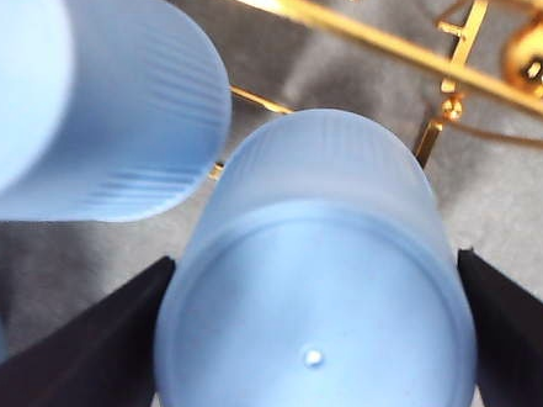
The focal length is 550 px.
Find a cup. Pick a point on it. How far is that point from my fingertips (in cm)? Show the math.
Where the fingertips would meet: at (318, 273), depth ≈ 12.3 cm
Cup: at (317, 315), depth ≈ 9.2 cm
Ahead = object depth − fingertip depth = 9.2 − 12.3 = -3.1 cm
Right of the fingertips ≈ 0.0 cm
Down from the fingertips ≈ -0.1 cm
Total distance = √(ahead² + right² + down²) = √((-3.1)² + 0.0² + (-0.1)²) = 3.1 cm
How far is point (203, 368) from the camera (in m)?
0.09
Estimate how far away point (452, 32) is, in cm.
23.3
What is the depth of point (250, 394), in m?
0.09
